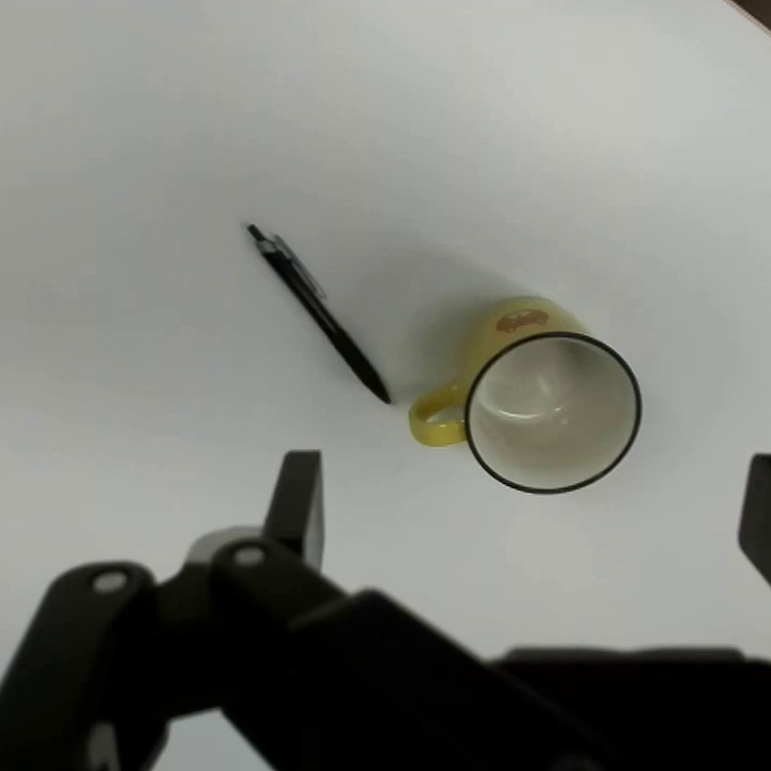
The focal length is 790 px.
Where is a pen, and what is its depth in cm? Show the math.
Location: (322, 316)
Endpoints: (254, 224), (391, 402)
Size in the image = sqrt((391 - 254)^2 + (402 - 224)^2) = 225 px
Real size ≈ 14.1 cm
Depth = focal length * real size / size in the image = 790 * 14.1 / 225 = 49.5 cm
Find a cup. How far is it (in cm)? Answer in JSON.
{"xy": [493, 339], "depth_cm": 43.7}
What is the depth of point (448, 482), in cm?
54.1
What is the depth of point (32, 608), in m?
0.577
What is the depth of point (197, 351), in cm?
50.0
